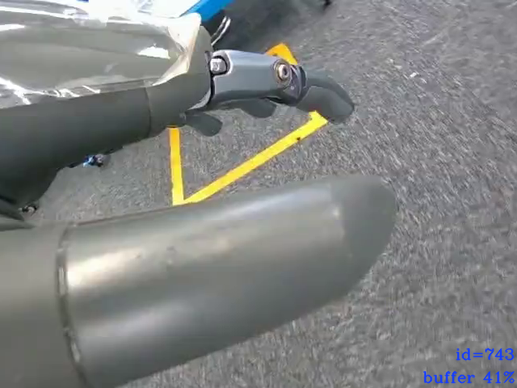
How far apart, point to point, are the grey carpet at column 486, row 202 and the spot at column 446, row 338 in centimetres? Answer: 22.3
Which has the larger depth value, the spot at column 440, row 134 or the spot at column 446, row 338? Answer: spot at column 440, row 134
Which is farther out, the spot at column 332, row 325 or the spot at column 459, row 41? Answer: spot at column 459, row 41
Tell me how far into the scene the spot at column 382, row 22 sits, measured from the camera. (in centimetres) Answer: 84.8
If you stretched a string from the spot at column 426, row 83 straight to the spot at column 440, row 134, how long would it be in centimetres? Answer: 13.3
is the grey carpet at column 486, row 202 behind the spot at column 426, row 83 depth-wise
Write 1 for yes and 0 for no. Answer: 0
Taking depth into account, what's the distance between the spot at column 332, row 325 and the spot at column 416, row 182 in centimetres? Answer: 29.5
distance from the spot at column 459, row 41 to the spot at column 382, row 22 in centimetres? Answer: 20.9
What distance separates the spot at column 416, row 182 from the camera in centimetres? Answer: 62.0
